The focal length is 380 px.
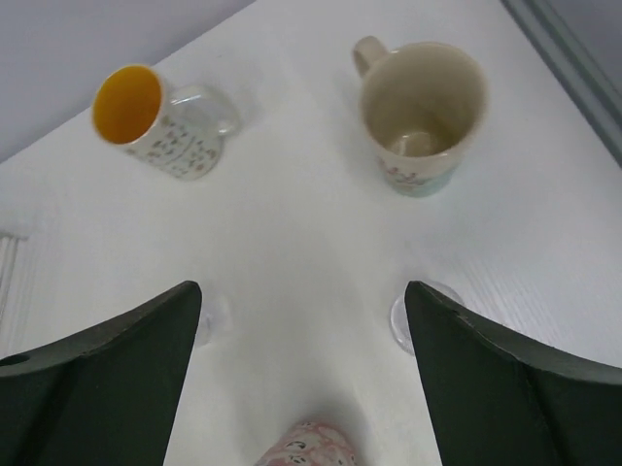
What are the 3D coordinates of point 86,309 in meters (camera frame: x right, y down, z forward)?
(-0.291, 0.095, 0.488)

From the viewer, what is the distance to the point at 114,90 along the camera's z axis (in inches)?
15.43

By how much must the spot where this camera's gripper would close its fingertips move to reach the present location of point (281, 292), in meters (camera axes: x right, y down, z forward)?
(-0.029, 0.043, 0.275)

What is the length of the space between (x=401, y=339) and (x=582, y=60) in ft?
1.112

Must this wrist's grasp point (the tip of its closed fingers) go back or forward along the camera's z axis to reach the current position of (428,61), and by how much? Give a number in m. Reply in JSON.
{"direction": "forward", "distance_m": 0.141}

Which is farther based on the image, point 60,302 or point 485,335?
point 60,302

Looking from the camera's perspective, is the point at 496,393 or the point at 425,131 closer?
the point at 496,393

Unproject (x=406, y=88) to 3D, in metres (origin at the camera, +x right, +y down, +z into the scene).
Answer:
(0.082, -0.126, 0.324)

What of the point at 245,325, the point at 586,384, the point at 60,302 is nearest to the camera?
the point at 586,384

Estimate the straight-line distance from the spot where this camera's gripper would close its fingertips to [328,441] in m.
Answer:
0.251

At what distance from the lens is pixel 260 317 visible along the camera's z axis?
426 mm

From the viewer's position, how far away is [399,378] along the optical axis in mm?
378

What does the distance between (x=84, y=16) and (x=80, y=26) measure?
1.5 centimetres

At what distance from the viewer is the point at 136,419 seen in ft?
0.307

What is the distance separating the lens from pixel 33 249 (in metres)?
0.526

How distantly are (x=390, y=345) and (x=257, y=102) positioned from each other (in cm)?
32.5

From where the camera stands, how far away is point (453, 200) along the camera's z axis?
15.42 inches

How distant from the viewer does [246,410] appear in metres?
0.413

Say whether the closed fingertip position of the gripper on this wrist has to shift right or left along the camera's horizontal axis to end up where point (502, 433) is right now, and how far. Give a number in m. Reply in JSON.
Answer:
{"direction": "right", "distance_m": 0.042}

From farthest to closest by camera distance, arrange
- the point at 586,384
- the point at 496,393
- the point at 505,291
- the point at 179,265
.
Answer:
the point at 179,265 → the point at 505,291 → the point at 496,393 → the point at 586,384

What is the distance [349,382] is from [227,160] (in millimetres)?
292

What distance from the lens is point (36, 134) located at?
555 mm

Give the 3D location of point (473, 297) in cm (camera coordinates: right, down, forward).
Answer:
(16.0, 6.0, 37.2)

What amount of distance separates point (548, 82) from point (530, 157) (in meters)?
0.083

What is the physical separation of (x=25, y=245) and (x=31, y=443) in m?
0.591

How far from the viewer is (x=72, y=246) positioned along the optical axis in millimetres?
510

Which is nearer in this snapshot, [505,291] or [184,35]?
[505,291]
